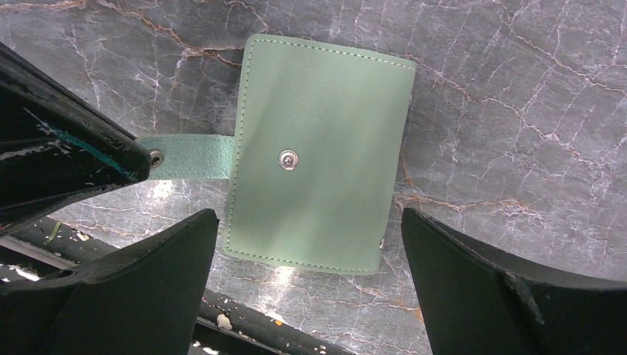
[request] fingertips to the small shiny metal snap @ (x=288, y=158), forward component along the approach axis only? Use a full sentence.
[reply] Along where the gripper points, the separation between its tips and the small shiny metal snap @ (x=288, y=158) is 0.7 inches.
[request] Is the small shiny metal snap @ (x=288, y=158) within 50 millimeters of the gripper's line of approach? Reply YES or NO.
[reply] YES.
